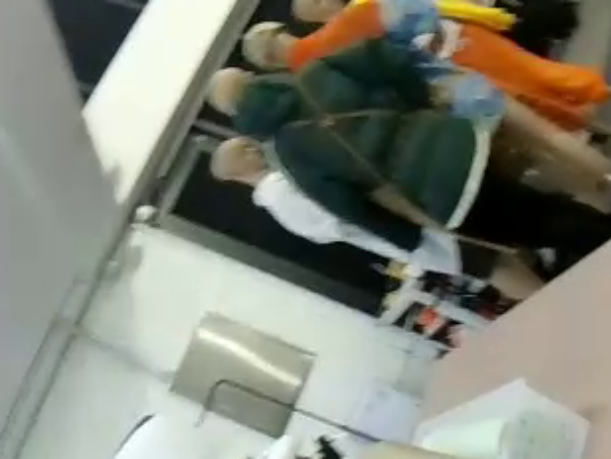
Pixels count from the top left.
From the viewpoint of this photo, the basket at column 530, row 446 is 0.53m away.
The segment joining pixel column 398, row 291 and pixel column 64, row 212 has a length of 1.76m.
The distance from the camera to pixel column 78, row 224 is 3.85m.
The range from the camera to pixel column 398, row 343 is 4.49m.
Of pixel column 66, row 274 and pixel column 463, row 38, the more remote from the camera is pixel column 66, row 274.
